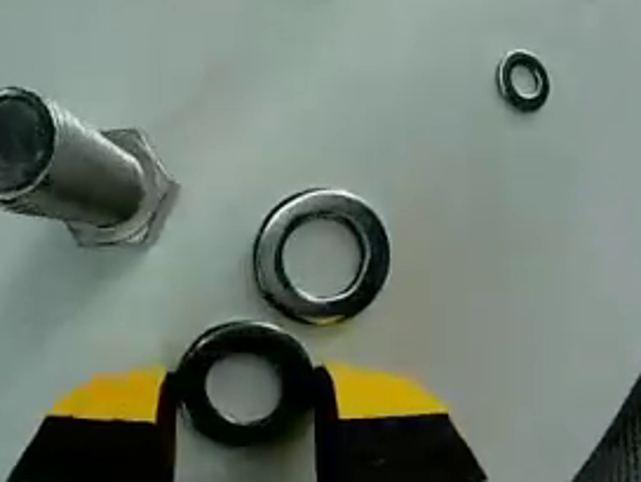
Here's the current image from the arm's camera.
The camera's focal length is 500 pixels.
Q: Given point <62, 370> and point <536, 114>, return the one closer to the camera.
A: point <62, 370>
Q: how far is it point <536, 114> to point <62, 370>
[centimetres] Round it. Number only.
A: 16
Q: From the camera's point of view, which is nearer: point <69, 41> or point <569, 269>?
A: point <69, 41>
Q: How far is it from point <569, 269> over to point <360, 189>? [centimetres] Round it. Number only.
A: 8
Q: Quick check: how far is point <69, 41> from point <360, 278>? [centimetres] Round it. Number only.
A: 11
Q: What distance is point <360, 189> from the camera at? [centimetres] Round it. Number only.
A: 14
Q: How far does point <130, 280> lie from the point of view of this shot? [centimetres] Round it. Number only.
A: 13
